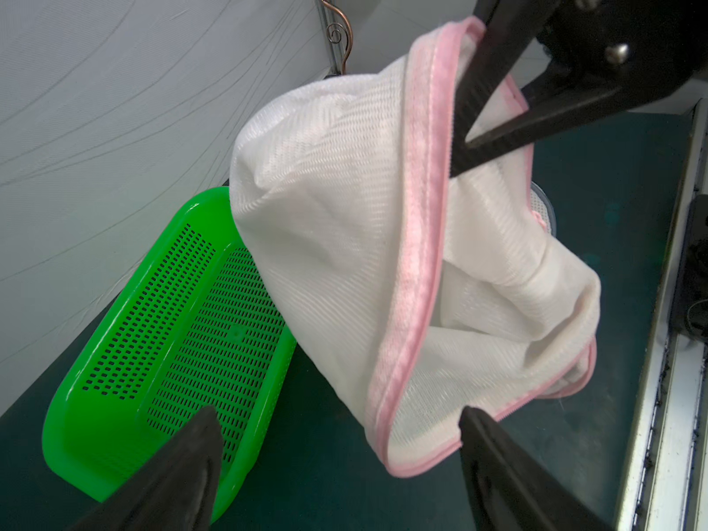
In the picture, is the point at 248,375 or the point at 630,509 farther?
the point at 248,375

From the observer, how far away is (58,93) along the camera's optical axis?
1.263ft

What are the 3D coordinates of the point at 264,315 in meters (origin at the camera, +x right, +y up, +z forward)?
(-0.134, -0.069, 0.440)

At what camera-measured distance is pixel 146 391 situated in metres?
0.409

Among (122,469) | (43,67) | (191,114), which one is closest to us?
(122,469)

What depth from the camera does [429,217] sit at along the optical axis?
0.373 feet

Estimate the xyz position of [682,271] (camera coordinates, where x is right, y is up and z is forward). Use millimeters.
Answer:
(388, -7, 371)

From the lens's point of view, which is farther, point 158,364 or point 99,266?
point 99,266

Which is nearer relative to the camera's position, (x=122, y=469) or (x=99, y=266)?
(x=122, y=469)

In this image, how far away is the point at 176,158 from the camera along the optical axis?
1.812 ft

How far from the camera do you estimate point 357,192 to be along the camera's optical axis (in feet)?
0.409

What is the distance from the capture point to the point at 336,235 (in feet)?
0.451

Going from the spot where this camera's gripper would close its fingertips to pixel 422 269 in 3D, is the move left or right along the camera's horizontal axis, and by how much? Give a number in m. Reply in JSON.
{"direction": "right", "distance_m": 0.031}

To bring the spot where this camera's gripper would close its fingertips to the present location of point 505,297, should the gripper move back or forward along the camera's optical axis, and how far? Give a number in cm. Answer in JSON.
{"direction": "forward", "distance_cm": 5.0}

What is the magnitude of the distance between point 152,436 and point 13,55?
479mm

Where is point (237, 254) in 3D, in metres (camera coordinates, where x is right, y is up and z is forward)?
(-0.202, 0.018, 0.507)

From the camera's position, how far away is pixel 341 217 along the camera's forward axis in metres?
0.132

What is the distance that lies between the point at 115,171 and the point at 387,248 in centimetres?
55.7

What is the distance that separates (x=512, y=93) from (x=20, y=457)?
26.80 inches

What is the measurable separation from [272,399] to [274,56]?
67.7cm

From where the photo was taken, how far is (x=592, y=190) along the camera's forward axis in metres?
0.453

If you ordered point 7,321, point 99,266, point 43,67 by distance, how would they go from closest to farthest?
point 43,67, point 7,321, point 99,266

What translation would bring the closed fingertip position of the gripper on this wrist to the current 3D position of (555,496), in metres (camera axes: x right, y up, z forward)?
(0.045, 0.003, -0.032)

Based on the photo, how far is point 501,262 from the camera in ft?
0.441

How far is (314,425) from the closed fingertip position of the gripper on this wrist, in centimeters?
29.9

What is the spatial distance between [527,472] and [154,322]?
473mm
